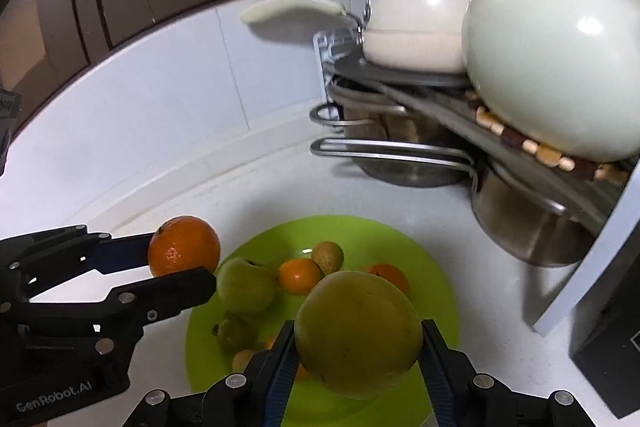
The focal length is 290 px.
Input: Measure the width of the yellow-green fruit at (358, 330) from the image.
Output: 1.8 inches
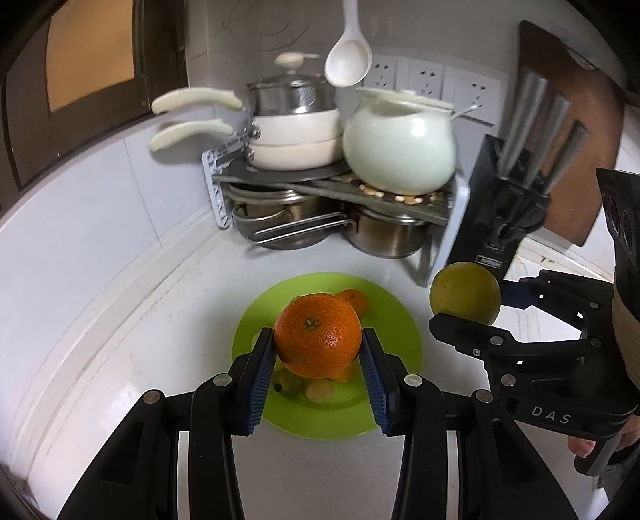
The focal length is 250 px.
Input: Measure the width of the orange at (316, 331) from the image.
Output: 1.5 inches
